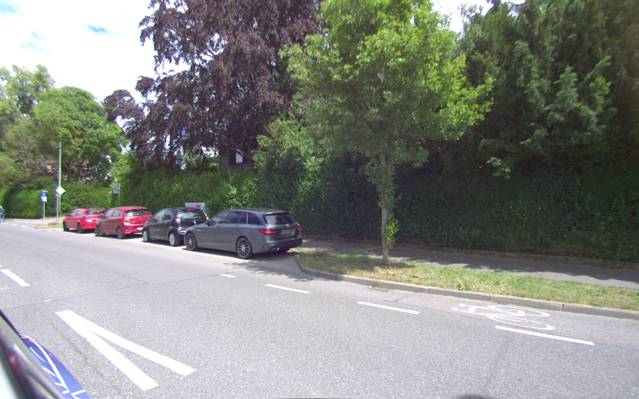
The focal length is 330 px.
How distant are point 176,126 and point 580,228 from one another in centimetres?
1785

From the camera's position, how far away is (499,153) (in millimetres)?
8986

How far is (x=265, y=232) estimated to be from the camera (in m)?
9.27

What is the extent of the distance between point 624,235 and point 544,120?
3.05 meters

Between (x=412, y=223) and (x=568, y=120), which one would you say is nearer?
(x=568, y=120)

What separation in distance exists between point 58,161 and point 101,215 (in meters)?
38.3

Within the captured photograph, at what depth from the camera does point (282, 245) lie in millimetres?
9487

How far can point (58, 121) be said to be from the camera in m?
38.2

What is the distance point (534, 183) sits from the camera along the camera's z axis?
28.1ft

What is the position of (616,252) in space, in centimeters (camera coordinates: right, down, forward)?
(686, 119, 755)

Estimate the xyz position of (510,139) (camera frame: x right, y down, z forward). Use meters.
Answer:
(4.97, -1.44, 8.42)

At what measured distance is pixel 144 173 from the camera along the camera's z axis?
23.6m

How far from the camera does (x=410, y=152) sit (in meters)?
7.65

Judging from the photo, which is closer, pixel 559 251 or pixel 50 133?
pixel 559 251

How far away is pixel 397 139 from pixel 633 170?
209 inches

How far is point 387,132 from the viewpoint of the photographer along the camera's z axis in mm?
7180

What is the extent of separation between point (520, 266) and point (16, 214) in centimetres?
5073

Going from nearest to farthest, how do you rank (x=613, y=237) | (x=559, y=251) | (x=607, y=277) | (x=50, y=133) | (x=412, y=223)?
(x=607, y=277) < (x=613, y=237) < (x=559, y=251) < (x=412, y=223) < (x=50, y=133)

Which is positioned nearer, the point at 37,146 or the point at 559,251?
the point at 559,251

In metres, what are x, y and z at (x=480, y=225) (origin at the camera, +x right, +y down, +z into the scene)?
(4.74, 0.75, 9.49)

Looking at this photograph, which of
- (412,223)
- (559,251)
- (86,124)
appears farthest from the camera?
(86,124)

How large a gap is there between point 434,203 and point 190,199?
1395 cm

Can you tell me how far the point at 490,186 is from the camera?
981cm
